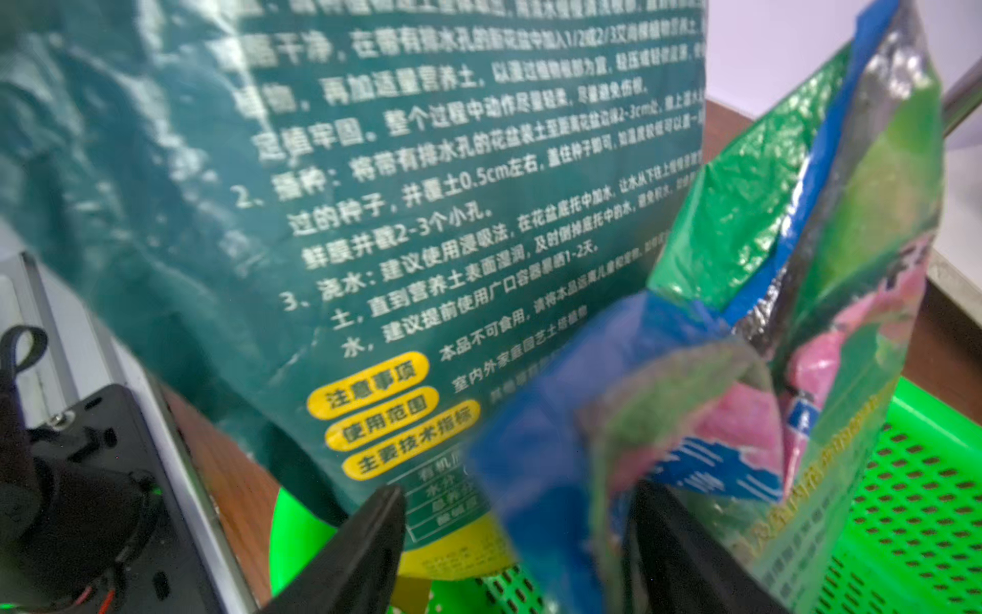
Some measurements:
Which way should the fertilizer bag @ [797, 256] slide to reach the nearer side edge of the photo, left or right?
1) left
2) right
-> 2
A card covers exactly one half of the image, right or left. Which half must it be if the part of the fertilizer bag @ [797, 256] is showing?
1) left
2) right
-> 1
